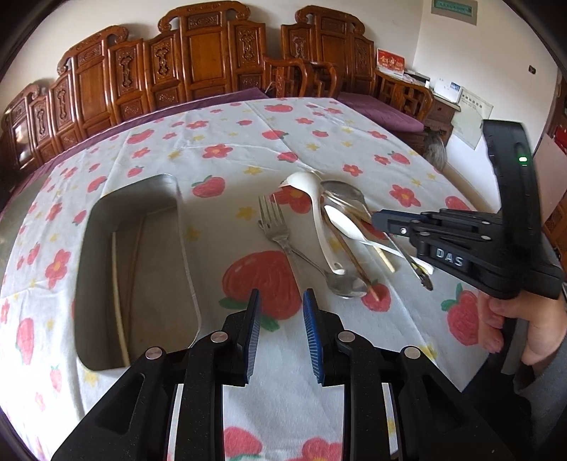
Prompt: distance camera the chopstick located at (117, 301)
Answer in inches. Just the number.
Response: 6.9

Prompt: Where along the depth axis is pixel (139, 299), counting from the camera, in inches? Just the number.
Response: 7.2

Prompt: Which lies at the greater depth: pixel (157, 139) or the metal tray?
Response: pixel (157, 139)

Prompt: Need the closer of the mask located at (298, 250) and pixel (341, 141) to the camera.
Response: Not in this picture

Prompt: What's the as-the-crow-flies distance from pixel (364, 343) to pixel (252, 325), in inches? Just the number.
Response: 1.9

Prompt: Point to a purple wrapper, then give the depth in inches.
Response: Not visible

